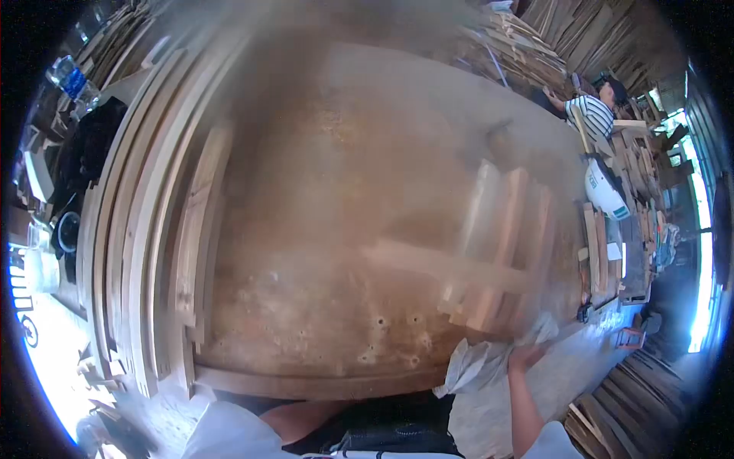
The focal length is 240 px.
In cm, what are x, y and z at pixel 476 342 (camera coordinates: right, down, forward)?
(21.1, 22.3, 41.2)

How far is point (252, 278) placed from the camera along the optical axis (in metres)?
0.340

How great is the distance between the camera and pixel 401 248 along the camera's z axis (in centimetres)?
39.6

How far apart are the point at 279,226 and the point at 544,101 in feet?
6.422

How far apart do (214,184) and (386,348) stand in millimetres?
385

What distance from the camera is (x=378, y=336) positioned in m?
0.375

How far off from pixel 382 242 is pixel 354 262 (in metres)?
0.058

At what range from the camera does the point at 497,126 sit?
480mm

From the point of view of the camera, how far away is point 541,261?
413mm

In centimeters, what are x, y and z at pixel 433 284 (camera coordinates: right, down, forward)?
(10.4, 8.9, 39.1)

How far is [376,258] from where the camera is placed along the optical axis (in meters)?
0.389

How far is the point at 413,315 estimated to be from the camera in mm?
395

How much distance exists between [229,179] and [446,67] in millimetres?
553

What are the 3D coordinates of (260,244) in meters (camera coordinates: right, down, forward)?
(-0.182, 0.019, 0.352)

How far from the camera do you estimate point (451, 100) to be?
1.502 ft

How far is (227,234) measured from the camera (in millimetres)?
338

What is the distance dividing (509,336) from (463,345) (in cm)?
10.8
